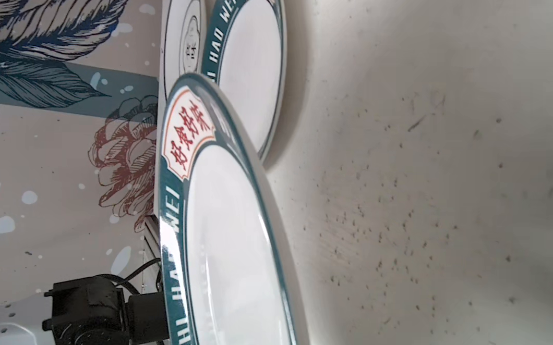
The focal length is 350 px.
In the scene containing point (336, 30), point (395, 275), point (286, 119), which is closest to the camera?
point (395, 275)

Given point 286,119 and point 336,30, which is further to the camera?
point 286,119

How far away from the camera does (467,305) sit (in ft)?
0.440

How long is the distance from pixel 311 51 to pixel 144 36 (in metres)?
0.591

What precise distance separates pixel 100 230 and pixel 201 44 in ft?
1.571

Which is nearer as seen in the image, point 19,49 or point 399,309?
point 399,309

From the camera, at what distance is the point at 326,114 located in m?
0.224

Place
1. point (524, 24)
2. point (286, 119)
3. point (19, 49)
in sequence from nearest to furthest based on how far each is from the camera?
point (524, 24), point (286, 119), point (19, 49)

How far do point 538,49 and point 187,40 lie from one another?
0.452 meters

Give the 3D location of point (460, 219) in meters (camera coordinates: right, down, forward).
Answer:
(0.077, 0.018, 0.139)

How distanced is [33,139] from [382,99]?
2.278 feet

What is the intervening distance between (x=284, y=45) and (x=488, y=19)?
5.16 inches

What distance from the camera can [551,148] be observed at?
0.111 metres

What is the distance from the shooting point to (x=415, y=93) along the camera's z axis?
164 mm

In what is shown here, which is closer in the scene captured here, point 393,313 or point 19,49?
point 393,313

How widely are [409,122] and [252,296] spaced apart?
10.5 centimetres

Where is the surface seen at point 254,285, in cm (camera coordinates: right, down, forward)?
(-0.9, 4.6, 14.9)

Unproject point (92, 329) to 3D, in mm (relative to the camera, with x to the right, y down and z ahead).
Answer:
(-210, 170, 413)

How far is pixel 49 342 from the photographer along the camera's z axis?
0.401m

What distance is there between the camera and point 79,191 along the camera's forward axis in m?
0.723

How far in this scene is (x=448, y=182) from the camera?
0.145m

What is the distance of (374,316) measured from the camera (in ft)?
0.593

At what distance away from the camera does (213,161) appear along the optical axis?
162mm
